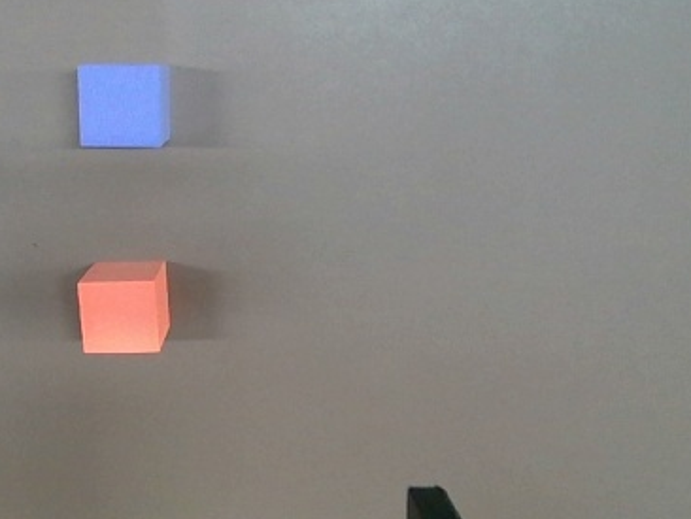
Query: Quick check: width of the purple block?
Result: about 0.067 meters
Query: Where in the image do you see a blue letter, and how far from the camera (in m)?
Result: I can't see the blue letter here.
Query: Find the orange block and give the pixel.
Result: x=125, y=306
